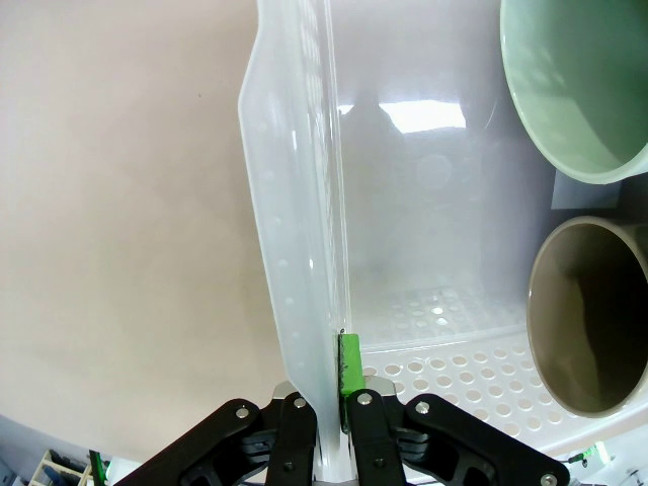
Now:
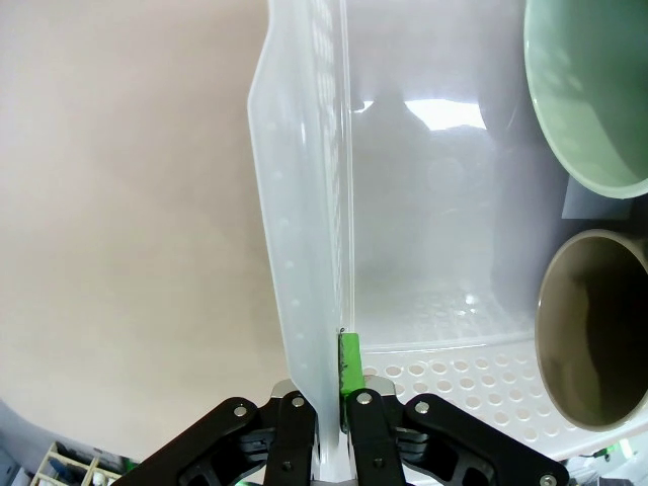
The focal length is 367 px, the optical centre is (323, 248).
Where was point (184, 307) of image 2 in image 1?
[99, 298]
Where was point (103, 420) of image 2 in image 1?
[57, 409]
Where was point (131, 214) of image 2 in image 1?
[51, 215]
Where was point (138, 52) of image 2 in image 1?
[47, 77]
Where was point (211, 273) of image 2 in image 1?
[115, 267]
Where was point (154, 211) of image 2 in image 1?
[67, 212]
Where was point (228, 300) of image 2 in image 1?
[132, 291]
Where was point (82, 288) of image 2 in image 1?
[24, 282]
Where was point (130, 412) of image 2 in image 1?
[75, 400]
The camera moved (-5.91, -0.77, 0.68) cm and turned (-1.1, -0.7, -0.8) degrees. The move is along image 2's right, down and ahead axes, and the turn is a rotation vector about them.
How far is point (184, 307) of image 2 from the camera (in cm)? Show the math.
Match in image 1: (99, 298)
Lens distortion: too large to triangulate
Depth by eye ≈ 19.1 cm
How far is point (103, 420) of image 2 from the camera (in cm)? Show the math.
Match in image 1: (57, 409)
Lens distortion: too large to triangulate
Depth by eye ≈ 26.1 cm
